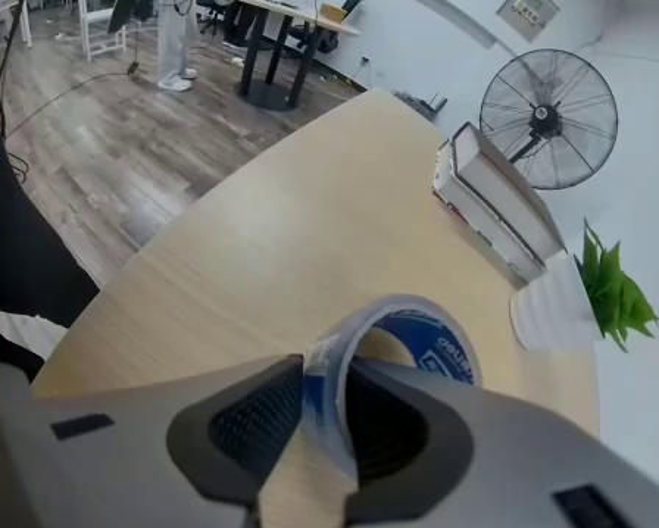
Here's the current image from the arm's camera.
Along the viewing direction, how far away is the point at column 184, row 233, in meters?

0.129 m.

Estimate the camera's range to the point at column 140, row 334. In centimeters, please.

9.7 cm.

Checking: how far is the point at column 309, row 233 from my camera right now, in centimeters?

17.3 cm.

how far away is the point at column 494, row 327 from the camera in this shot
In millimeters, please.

224 mm.

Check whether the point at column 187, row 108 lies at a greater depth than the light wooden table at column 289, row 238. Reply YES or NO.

YES.

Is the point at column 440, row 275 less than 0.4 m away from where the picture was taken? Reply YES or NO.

YES.

